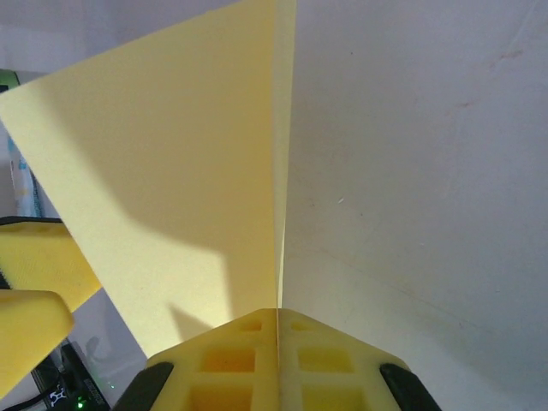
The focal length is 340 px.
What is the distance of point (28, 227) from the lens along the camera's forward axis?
15.9cm

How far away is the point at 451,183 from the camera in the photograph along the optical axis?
8.2 cm

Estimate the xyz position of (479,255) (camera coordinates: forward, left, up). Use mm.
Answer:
(80, -50, -12)

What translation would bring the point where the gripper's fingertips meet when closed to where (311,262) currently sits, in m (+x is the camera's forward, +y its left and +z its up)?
(0.024, -0.012, 0.014)

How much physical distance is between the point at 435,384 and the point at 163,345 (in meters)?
0.094

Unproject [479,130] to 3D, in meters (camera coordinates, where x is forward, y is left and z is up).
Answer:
(0.076, -0.047, 0.017)

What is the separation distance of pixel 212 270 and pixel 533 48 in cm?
10.8

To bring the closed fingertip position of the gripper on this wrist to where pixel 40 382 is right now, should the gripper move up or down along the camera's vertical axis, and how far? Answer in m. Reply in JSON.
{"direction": "down", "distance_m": 0.175}

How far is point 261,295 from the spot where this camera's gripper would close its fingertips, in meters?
0.037

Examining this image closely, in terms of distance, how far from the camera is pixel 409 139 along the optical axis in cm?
8.7

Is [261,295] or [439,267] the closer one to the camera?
[439,267]

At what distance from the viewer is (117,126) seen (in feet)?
0.326

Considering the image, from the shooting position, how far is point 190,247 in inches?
4.63

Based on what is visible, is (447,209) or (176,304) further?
(176,304)

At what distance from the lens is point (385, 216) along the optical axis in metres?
0.096

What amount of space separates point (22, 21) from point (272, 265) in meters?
0.355

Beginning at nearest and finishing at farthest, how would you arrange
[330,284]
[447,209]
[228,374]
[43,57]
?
[228,374]
[447,209]
[330,284]
[43,57]

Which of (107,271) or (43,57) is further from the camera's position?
(43,57)

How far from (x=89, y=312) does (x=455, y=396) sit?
1.117 ft

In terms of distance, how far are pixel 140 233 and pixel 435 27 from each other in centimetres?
10.3

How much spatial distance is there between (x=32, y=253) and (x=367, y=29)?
16.4 cm

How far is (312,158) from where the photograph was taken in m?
0.110

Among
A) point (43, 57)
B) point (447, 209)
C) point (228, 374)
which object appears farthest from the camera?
point (43, 57)

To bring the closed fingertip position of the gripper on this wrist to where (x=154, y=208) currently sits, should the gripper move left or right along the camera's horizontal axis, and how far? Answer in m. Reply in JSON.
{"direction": "left", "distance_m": 0.040}

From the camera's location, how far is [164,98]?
0.101 metres

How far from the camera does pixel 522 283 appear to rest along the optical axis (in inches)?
2.97

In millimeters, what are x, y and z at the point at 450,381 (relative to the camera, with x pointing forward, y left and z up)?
(91, -49, -48)
